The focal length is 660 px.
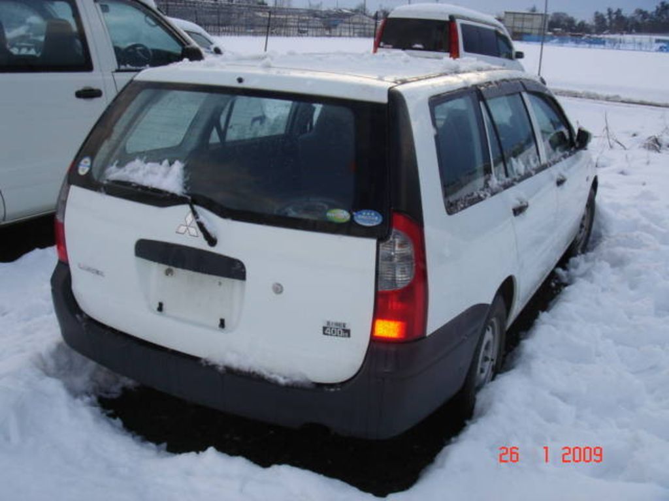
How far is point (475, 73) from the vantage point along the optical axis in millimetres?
3500

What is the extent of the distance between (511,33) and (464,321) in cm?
5671

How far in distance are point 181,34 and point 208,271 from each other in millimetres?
3911

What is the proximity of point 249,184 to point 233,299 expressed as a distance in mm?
439

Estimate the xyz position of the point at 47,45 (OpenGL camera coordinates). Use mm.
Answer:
(-2074, 1479, -4770)

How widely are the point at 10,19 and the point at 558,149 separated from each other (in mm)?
3885

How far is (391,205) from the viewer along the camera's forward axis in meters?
2.35

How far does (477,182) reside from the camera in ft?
9.74

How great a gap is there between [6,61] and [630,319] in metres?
4.44

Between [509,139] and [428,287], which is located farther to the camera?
[509,139]

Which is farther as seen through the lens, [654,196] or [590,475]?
[654,196]

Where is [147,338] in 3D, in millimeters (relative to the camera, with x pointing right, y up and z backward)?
(-768, -363, -2711)

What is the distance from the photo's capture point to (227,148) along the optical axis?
8.79 ft

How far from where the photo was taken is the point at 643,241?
217 inches

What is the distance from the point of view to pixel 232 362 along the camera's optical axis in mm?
2520

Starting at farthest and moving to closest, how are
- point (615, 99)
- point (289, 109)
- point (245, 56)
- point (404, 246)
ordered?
point (615, 99), point (245, 56), point (289, 109), point (404, 246)

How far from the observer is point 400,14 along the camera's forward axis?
40.6 ft

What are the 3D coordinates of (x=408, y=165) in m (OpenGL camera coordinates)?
(0.27, 0.31, -2.40)

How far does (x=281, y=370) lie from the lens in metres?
2.46

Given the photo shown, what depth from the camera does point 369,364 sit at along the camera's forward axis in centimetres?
237

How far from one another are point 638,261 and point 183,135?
371cm

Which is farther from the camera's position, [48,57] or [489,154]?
[48,57]

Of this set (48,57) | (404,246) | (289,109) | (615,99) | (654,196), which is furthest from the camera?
(615,99)
